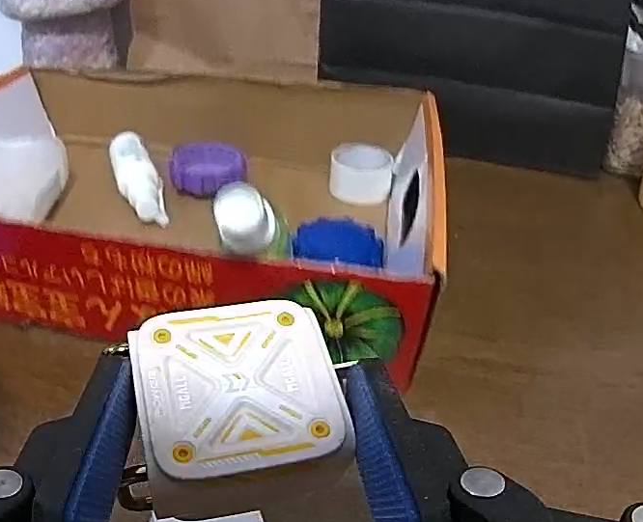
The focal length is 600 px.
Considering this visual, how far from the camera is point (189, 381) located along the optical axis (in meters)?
0.116

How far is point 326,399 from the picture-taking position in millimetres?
119

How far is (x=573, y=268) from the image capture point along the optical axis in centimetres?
36.0

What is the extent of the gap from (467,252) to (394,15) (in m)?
0.205

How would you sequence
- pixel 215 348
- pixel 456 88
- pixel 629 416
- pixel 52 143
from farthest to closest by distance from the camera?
pixel 456 88 > pixel 52 143 > pixel 629 416 > pixel 215 348

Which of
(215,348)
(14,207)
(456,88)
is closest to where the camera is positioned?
(215,348)

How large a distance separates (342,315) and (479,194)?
0.794 ft

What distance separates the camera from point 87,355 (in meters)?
0.267

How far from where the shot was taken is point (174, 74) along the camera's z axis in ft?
1.377

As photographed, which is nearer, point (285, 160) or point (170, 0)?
point (285, 160)

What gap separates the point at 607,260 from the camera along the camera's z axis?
1.212 feet

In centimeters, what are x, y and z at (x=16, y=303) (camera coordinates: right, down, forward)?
(-14.9, 2.3, 26.5)

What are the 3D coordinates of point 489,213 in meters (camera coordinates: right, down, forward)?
(0.121, -0.032, 0.413)

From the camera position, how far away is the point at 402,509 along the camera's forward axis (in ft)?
0.265

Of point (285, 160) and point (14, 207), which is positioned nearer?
point (14, 207)

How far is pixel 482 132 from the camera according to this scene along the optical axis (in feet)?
1.558

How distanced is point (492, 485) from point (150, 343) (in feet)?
0.246

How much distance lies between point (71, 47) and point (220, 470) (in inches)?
21.10

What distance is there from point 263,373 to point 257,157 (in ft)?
1.129

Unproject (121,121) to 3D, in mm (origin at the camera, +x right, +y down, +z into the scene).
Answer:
(-160, -112, 448)

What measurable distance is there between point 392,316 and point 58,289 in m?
0.150

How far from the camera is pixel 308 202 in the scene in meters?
0.402

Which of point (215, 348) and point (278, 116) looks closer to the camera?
point (215, 348)
